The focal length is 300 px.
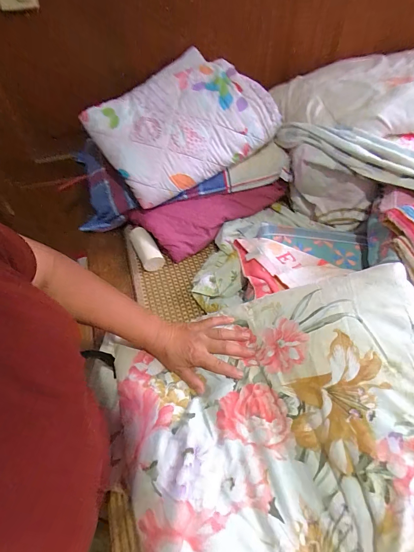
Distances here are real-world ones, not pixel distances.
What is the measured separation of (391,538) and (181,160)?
2.527 feet

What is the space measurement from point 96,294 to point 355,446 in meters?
0.39

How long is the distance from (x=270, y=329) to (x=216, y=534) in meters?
0.27

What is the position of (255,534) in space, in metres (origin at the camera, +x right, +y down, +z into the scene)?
(0.059, 0.316, 0.372)

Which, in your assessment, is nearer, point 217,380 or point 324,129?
point 217,380

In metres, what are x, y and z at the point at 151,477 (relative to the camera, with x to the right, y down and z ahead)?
(-0.075, 0.273, 0.412)

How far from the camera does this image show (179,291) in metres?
0.79

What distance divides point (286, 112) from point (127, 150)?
533mm

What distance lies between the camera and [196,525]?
0.38m

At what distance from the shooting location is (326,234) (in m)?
0.77

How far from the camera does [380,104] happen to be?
732 millimetres

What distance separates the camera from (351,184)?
0.76 meters

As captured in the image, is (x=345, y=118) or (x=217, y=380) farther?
(x=345, y=118)

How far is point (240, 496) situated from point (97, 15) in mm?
1015

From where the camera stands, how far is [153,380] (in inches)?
19.14

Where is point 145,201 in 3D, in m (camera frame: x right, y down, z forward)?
(-0.159, -0.194, 0.789)

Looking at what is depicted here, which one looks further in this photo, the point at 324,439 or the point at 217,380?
the point at 217,380

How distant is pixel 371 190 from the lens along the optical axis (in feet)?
2.42

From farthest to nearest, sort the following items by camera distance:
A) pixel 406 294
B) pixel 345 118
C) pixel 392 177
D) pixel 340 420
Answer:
pixel 345 118, pixel 392 177, pixel 406 294, pixel 340 420

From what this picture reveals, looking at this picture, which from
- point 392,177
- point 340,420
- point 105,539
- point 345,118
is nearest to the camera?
point 340,420

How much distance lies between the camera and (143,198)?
2.567 feet

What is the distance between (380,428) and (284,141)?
2.464 ft

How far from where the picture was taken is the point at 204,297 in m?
0.75
